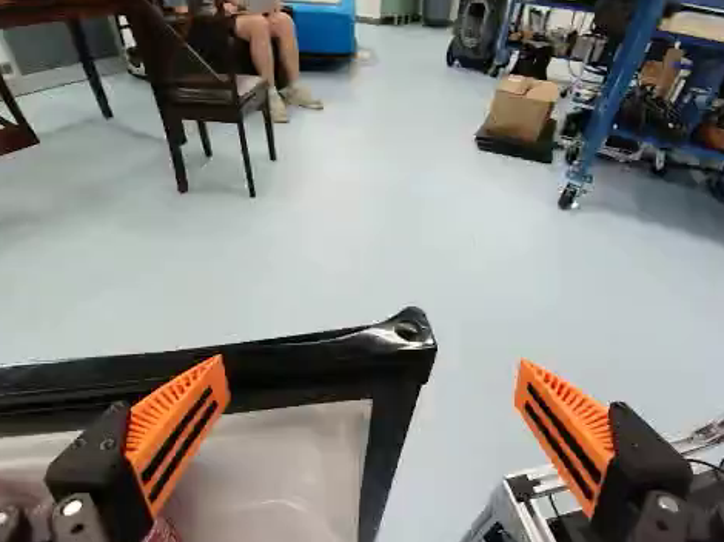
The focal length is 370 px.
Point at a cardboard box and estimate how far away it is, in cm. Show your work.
Position in the image: (522, 102)
Edges: (493, 98), (547, 117)
Apparent size = sqrt((547 - 493)^2 + (117 - 98)^2) = 57 px
Physical size ≈ 36.5 cm
Distance from the camera = focal length * physical size / apparent size = 370 * 36.5 / 57 = 236.9 cm
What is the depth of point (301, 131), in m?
2.485
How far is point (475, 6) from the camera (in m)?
3.711
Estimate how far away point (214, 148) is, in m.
2.193
